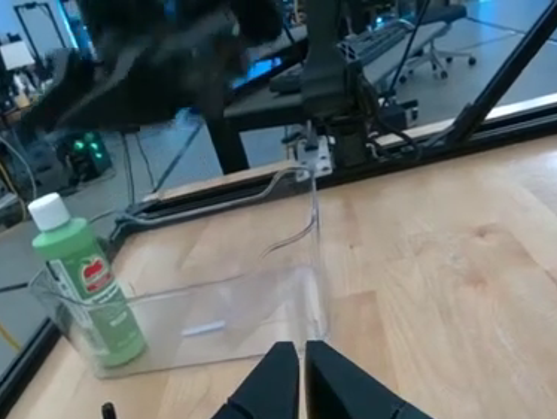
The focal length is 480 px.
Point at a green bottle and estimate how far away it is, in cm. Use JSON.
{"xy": [66, 246], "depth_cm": 39.2}
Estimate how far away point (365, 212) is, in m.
0.594
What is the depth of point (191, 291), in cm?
38.5
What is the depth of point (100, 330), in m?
0.416
